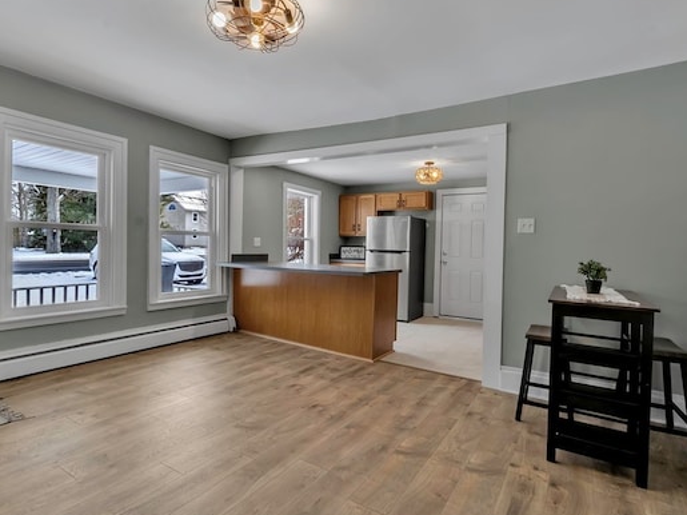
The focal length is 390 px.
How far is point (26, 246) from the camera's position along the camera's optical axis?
3036 millimetres

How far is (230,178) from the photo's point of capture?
478cm

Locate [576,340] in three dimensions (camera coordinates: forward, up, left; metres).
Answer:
(2.96, -0.61, -1.69)

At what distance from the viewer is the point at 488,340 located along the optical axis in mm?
3259

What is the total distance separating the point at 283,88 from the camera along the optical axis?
320 cm

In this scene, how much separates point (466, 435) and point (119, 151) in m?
3.74

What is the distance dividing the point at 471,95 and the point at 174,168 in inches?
120

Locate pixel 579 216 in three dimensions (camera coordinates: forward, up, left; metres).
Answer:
(2.99, 0.30, -1.72)

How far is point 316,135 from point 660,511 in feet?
12.6

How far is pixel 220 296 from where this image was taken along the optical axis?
4.74 m

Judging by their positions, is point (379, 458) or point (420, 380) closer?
point (379, 458)

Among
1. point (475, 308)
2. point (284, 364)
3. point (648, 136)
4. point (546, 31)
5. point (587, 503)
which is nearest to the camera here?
point (587, 503)

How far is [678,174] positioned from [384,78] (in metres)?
2.07

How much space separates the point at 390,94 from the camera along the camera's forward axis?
3.29 metres

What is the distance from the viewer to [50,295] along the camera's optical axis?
3265 millimetres

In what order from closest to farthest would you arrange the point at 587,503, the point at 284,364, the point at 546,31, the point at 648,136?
the point at 587,503 → the point at 546,31 → the point at 648,136 → the point at 284,364

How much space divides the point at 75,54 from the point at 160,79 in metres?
0.58

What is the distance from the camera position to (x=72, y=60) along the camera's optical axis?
2.71m

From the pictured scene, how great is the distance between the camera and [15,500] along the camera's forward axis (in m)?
1.55

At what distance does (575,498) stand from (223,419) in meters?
1.89

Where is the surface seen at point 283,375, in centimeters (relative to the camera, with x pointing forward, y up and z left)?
(329, -101, 52)

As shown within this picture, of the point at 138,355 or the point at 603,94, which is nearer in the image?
the point at 603,94

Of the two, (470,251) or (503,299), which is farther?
(470,251)
